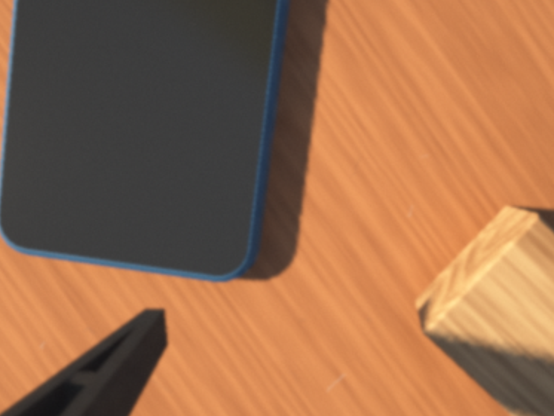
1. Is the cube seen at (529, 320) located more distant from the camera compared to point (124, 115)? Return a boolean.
false
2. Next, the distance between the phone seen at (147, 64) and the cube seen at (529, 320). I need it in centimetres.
~11.5 cm
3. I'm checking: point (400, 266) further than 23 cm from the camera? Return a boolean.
false
